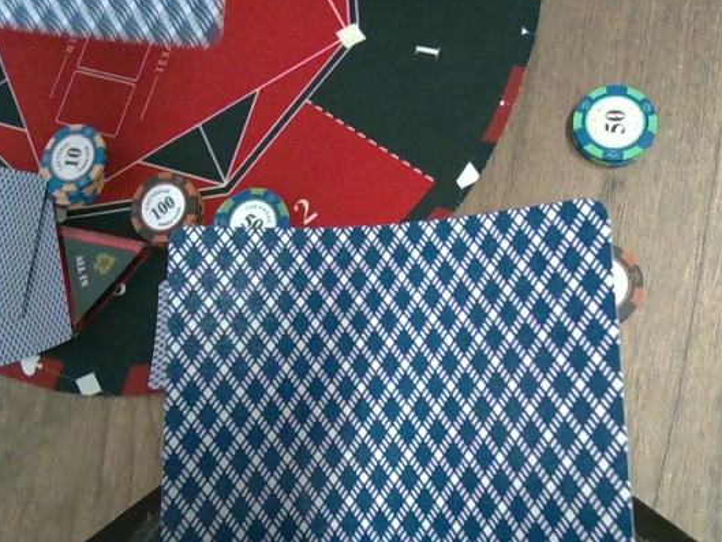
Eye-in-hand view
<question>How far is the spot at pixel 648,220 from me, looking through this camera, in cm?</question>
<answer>Approximately 25.8 cm</answer>
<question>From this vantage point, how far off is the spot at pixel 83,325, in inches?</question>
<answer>Approximately 12.2 in</answer>
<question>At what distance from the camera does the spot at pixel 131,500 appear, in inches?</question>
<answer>Approximately 11.3 in</answer>
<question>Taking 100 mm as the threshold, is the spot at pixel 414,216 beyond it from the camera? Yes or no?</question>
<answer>Yes</answer>
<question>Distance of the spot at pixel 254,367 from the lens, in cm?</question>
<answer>Approximately 7.3 cm</answer>
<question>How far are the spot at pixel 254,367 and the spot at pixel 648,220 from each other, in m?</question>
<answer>Approximately 0.246 m</answer>
